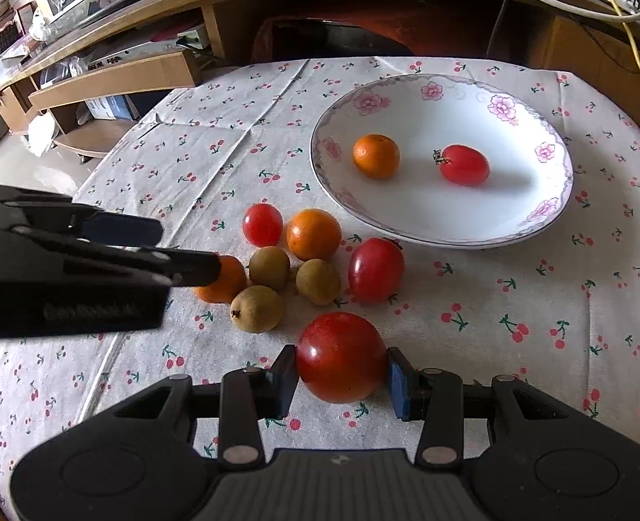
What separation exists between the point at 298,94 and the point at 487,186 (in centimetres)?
21.8

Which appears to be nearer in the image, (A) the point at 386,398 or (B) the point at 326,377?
(B) the point at 326,377

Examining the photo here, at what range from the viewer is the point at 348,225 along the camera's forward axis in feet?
0.729

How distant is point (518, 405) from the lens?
6.6 centimetres

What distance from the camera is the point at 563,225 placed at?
0.190m

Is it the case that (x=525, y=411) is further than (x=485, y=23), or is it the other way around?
(x=485, y=23)

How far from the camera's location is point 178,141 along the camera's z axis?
1.031 feet

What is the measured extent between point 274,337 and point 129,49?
1.811 feet

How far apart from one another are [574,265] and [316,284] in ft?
0.544

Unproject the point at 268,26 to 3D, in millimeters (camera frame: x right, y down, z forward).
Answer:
(-75, -320, 380)

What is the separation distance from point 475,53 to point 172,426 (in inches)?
19.21

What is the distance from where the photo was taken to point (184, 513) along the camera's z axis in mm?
39

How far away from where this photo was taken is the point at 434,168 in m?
0.228

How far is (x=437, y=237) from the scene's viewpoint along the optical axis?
7.32 inches

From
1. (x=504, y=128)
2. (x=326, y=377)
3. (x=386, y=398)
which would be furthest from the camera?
(x=504, y=128)

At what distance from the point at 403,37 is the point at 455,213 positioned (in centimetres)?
26.2

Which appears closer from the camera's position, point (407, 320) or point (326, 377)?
point (326, 377)

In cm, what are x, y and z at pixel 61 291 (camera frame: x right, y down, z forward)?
(-7.4, 0.8, 7.5)

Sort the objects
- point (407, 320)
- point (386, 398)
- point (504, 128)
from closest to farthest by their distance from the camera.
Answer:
point (386, 398) → point (407, 320) → point (504, 128)

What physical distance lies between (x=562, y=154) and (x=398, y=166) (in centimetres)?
12.2

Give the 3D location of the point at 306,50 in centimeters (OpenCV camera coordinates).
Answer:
(-2.3, -29.7, 41.3)

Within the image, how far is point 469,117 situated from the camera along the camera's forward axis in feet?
0.806

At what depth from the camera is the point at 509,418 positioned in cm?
6.2
